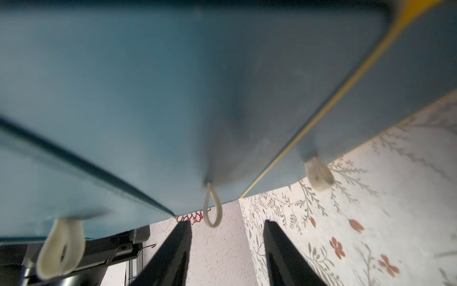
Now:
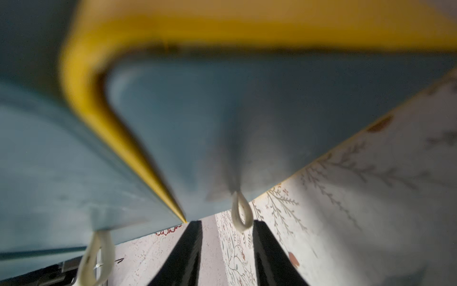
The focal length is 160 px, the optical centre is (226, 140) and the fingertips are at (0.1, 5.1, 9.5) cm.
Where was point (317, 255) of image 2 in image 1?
[390, 214]
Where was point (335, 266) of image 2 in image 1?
[414, 219]
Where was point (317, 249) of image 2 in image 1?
[390, 208]
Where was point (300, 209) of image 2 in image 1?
[370, 175]
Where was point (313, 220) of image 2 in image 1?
[386, 182]
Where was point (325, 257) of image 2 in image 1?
[401, 213]
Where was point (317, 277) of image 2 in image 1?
[388, 235]
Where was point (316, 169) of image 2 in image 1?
[394, 134]
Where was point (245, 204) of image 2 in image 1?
[325, 168]
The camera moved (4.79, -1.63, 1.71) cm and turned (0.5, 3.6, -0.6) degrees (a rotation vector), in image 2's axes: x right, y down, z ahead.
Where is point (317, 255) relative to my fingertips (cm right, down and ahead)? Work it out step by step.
In image 1: (390, 214)
Lens distortion: small
With the camera's turn undone = (390, 214) rotated by (-0.5, -3.6, 0.6) degrees = (370, 213)
Parallax in x = 370 - 317 = 53 px
Pixels from centre = 370 - 226 = 144 px
Depth = (focal length * move right - pixels from centre * move ahead) / parallax = (160 * 4.79 - 144 * 1.71) / 53 = (766.4 - 246.24) / 53 = 520.16 / 53 = 9.8 cm
Right of the camera ≈ 5.6 cm
Down from the camera ≈ 6.6 cm
Offset = (right, down, depth) - fingertips = (5.6, 6.6, 9.8) - (0.1, 5.1, 9.5) = (5.5, 1.5, 0.3) cm
Would the fingertips close on that exact spot? no
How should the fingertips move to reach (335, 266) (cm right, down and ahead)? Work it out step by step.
In image 1: (414, 219)
Lens distortion: small
With the camera's turn undone = (414, 219) rotated by (-0.5, -3.6, 0.6) degrees = (392, 217)
Parallax in x = 392 - 335 = 57 px
Pixels from centre = 392 - 226 = 166 px
Depth = (focal length * move right - pixels from centre * move ahead) / parallax = (160 * 4.79 - 166 * 1.71) / 57 = (766.4 - 283.86) / 57 = 482.54 / 57 = 8.5 cm
Right of the camera ≈ 5.8 cm
Down from the camera ≈ 6.3 cm
Offset = (right, down, depth) - fingertips = (5.8, 6.3, 8.5) - (0.1, 5.1, 9.5) = (5.7, 1.2, -1.0) cm
Would the fingertips close on that exact spot? no
